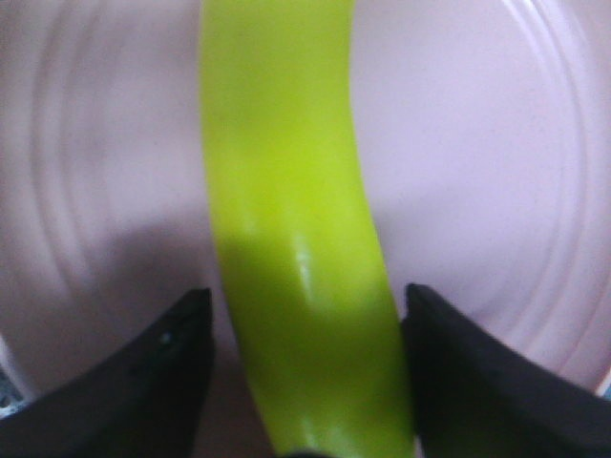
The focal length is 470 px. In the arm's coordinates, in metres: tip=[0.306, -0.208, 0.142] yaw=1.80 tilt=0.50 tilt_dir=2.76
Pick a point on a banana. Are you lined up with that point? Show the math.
Banana: pixel (287, 211)
Spot straight below the gripper: (304, 343)
Error right in the image ≈ -0.012 m
Error up in the image ≈ 0.032 m
Image right, in the arm's axes = (cos(yaw), sin(yaw)) = (cos(1.80), sin(1.80)) = (-0.227, 0.974)
Image up, in the arm's axes = (-sin(yaw), cos(yaw)) = (-0.974, -0.227)
Move = error right × image right + error up × image up = -0.012 × (-0.227, 0.974) + 0.032 × (-0.974, -0.227) = (-0.028, -0.019) m
Target = tip + move = (0.306, -0.208) + (-0.028, -0.019) = (0.278, -0.227) m
Length of the move = √((-0.028)² + (-0.019)²) = 0.034 m
Lined up (within 0.02 m)? 0.034 ≥ 0.02, so no
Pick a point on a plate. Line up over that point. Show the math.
Plate: pixel (477, 143)
Spot straight below the gripper: (304, 343)
Error right in the image ≈ 0.061 m
Error up in the image ≈ 0.059 m
Image right, in the arm's axes = (cos(yaw), sin(yaw)) = (cos(1.80), sin(1.80)) = (-0.227, 0.974)
Image up, in the arm's axes = (-sin(yaw), cos(yaw)) = (-0.974, -0.227)
Move = error right × image right + error up × image up = 0.061 × (-0.227, 0.974) + 0.059 × (-0.974, -0.227) = (-0.071, 0.046) m
Target = tip + move = (0.306, -0.208) + (-0.071, 0.046) = (0.235, -0.162) m
Length of the move = √((-0.071)² + 0.046²) = 0.085 m
Lined up already (within 0.02 m)? 0.085 ≥ 0.02, so no
